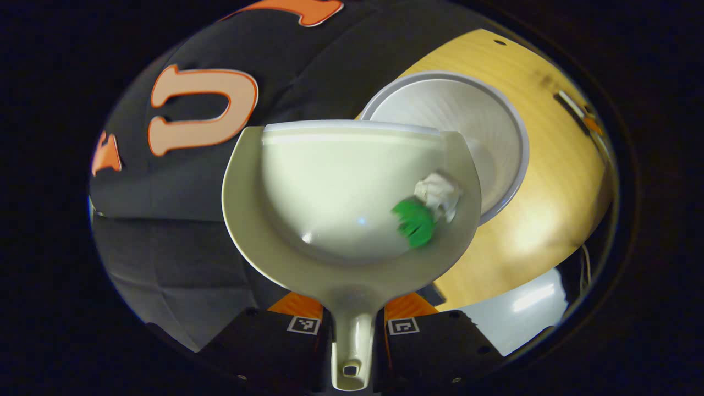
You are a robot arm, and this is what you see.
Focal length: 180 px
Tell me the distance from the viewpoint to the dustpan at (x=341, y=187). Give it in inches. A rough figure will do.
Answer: 5 inches
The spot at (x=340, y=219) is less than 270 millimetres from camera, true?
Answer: yep
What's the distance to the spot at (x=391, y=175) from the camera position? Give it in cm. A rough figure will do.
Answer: 14 centimetres
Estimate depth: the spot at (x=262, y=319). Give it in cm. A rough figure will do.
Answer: 5 centimetres
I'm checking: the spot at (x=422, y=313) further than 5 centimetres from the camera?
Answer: yep
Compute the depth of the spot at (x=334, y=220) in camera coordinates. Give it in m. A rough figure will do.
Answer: 0.14 metres
